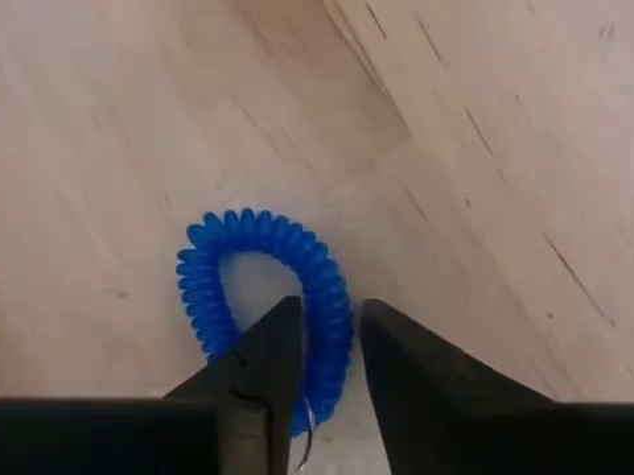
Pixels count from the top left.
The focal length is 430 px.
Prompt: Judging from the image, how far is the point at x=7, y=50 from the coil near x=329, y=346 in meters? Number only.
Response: 0.121

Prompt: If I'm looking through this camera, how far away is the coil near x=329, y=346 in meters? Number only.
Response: 0.101

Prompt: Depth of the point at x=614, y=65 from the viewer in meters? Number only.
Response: 0.103

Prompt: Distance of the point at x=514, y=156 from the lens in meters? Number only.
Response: 0.104

